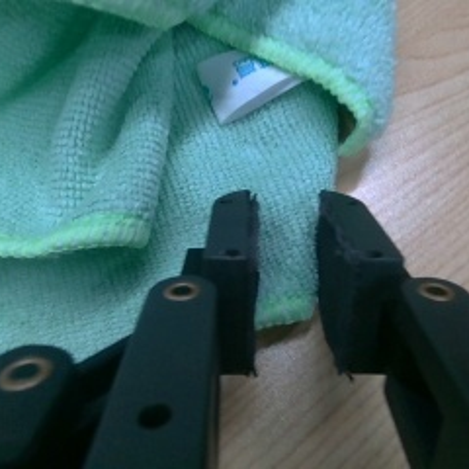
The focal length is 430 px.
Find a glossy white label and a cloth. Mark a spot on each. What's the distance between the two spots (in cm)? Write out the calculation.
Glossy white label: at (245, 83), depth ≈ 11.1 cm
Cloth: at (40, 126), depth ≈ 10.5 cm
Gap in the image plane ≈ 5.2 cm
Depth gap = 11.1 - 10.5 = 0.6 cm
Total distance = √(gap in the image plane² + depth gap²) = √(5.2² + 0.6²) = 5.2 cm
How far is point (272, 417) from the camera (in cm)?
9.8
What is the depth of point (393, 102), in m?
0.137
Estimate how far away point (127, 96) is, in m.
0.106
